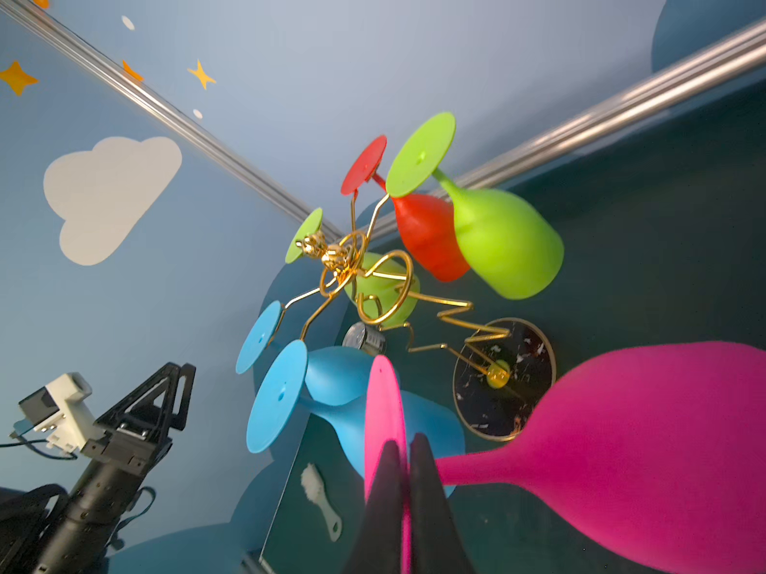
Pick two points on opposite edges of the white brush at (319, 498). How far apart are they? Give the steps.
True size ≈ 15.2 cm
Opposite edges: (305, 467), (338, 538)
Size in the image = sqrt((338 - 305)^2 + (538 - 467)^2) = 78 px
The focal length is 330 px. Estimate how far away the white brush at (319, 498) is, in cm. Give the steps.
Depth = focal length * true size / size in the image = 330 * 15.2 / 78 = 64.3 cm
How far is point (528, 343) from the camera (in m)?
0.435
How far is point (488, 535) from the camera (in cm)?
37.7
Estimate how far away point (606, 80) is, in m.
0.459
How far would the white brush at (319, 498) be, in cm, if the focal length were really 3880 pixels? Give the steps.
Depth = focal length * true size / size in the image = 3880 * 15.2 / 78 = 756.1 cm
